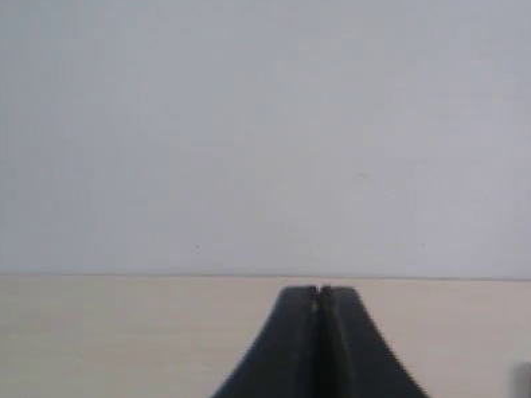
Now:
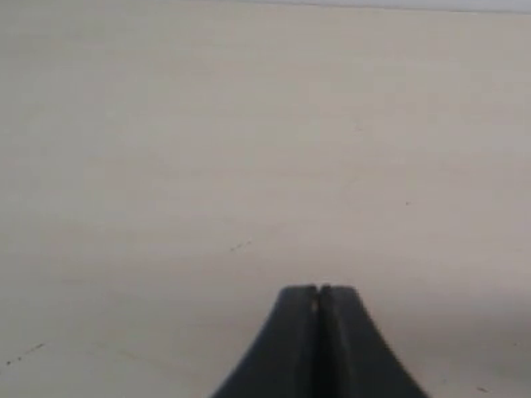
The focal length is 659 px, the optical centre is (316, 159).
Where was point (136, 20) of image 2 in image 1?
[96, 302]
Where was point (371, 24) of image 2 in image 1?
hidden
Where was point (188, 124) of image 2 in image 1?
out of view
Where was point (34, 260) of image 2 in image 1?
out of view
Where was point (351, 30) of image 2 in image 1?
hidden
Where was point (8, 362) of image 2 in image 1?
out of view
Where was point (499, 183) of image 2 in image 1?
out of view
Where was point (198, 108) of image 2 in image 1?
out of view
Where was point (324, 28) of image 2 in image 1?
[271, 303]
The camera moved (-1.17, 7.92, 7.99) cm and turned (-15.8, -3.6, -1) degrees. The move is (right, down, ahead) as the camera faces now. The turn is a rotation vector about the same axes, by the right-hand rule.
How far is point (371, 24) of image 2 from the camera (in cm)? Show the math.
Match in image 1: hidden, so can't triangulate
Depth ≈ 63.6 cm
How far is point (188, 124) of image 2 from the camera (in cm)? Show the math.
Match in image 1: out of view, so can't triangulate
Depth ≈ 47.8 cm
